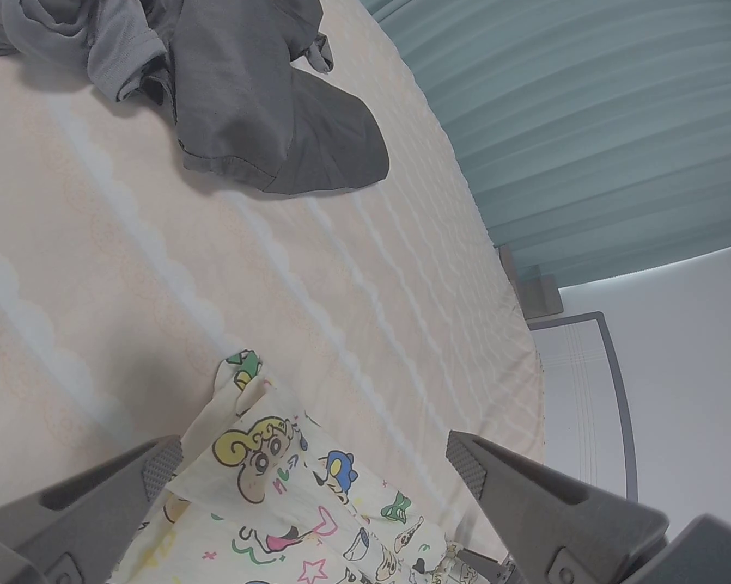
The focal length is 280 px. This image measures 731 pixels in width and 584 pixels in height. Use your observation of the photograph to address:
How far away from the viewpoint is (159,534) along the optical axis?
0.078m

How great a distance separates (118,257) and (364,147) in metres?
0.260

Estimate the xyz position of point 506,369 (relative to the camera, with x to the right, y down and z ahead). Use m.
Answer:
(0.425, 0.224, 0.795)

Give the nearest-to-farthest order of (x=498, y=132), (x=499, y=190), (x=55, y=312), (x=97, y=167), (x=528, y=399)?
(x=55, y=312)
(x=97, y=167)
(x=528, y=399)
(x=498, y=132)
(x=499, y=190)

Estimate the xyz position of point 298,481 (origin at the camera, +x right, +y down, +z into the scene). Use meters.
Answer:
(-0.037, 0.116, 0.147)

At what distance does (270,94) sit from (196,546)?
26.5 centimetres

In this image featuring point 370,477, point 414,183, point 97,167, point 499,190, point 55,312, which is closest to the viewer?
point 55,312

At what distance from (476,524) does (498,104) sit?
1.551 meters

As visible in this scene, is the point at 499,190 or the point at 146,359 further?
the point at 499,190

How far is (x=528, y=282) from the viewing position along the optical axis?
162.8cm

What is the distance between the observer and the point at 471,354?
1.901 ft

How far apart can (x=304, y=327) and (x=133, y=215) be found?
0.461 ft

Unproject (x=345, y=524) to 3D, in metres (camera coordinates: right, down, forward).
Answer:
(-0.007, 0.162, 0.162)

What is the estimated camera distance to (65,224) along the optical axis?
0.298 ft

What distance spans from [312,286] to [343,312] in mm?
41

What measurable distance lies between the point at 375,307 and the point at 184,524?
9.88 inches

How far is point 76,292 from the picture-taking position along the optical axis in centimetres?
9.2

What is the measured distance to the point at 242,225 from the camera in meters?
0.187

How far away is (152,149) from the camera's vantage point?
138 mm

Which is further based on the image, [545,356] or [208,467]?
[545,356]

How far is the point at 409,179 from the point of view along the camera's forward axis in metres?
0.509

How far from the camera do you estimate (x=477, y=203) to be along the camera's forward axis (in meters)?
1.494

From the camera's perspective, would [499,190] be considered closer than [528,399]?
No
